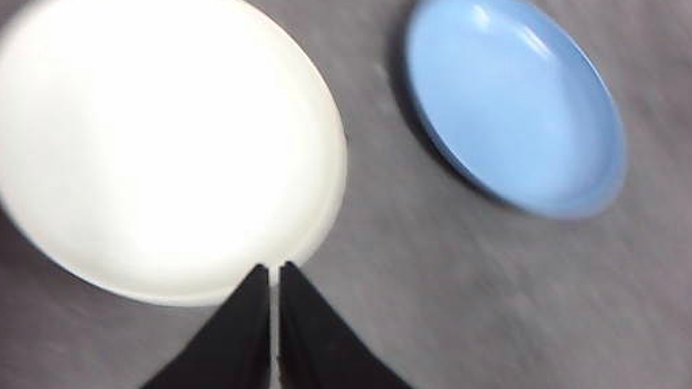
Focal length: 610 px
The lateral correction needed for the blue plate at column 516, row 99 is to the right.
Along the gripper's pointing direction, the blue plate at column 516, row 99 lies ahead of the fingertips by 37.1 centimeters.
